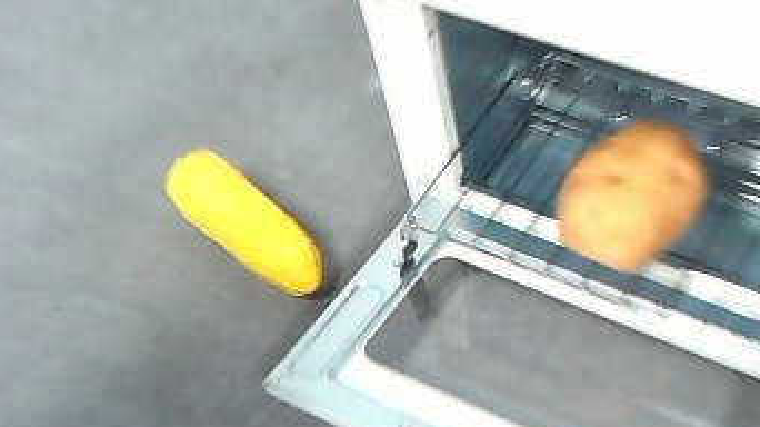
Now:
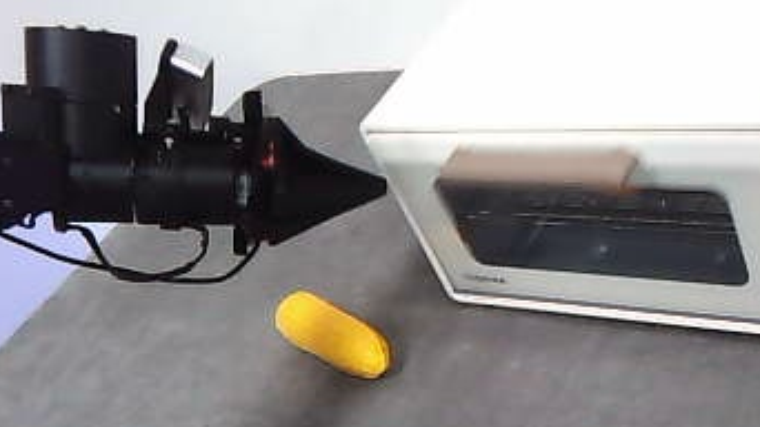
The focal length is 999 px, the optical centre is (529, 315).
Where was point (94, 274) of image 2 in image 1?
out of view
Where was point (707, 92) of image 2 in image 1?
out of view
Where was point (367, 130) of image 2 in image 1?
out of view
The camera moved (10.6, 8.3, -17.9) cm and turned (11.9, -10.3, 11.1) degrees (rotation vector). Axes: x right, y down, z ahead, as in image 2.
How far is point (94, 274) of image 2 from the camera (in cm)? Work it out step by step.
Match in image 1: out of view, so can't triangulate
Depth by eye ≈ 106.5 cm
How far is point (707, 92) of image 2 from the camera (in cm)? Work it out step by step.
Match in image 1: out of view, so can't triangulate
Depth by eye ≈ 58.5 cm
